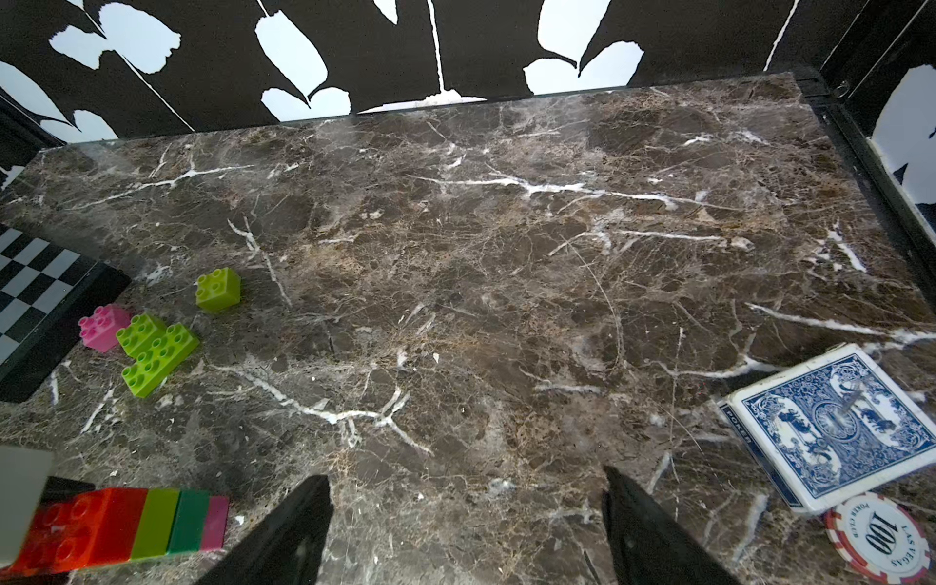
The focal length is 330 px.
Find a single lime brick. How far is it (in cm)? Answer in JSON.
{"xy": [218, 289], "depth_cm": 32.3}
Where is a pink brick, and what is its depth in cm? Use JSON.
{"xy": [101, 326], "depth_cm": 32.5}
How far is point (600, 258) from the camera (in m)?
0.297
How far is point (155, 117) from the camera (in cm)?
53.7
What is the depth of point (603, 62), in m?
0.410
